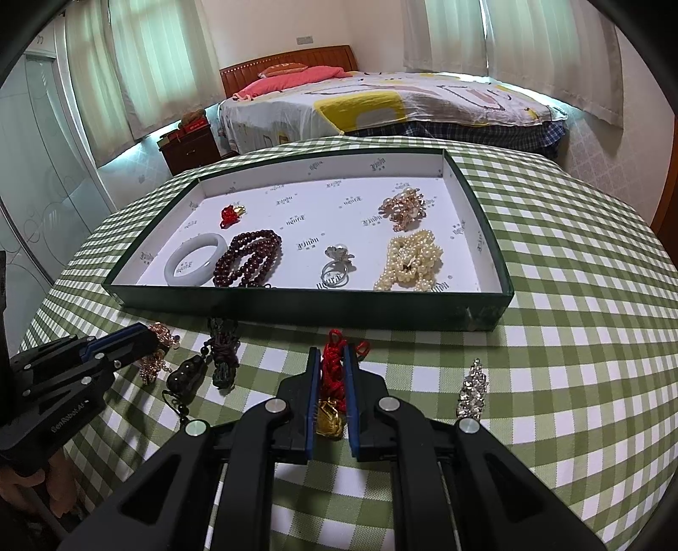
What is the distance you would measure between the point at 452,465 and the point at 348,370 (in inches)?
2.08

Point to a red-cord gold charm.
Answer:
(333, 381)

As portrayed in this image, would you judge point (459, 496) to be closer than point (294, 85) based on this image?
Yes

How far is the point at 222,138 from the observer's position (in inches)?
75.64

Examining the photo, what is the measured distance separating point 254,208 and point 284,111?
473mm

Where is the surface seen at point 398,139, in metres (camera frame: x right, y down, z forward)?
(0.133, -0.297, 0.432)

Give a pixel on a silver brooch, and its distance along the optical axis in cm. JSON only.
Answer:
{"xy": [473, 388], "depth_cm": 11.1}

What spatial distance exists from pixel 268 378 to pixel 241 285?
7.5 centimetres

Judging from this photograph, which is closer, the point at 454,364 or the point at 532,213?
the point at 454,364

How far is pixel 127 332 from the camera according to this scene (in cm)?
13.9

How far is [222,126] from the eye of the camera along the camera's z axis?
173.1cm

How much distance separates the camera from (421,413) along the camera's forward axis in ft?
0.227

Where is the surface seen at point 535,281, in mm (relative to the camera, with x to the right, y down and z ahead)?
(152, -7, 148)

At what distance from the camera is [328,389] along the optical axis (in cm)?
11.4

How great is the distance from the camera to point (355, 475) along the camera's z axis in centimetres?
9.8

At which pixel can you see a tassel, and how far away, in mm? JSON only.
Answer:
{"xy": [224, 359], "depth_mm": 142}

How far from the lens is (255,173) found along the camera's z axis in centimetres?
30.0

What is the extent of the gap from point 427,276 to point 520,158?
16.23 inches

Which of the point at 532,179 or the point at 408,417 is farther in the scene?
the point at 532,179

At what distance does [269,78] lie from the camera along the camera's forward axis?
60.49 inches
